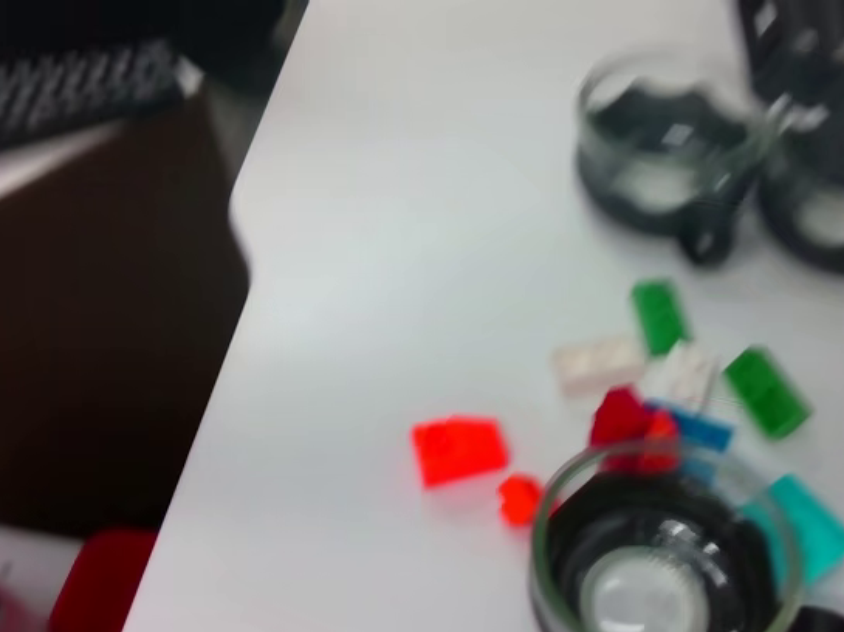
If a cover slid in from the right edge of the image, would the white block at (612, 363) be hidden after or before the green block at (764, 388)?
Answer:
after
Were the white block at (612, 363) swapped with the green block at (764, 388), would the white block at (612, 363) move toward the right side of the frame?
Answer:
yes
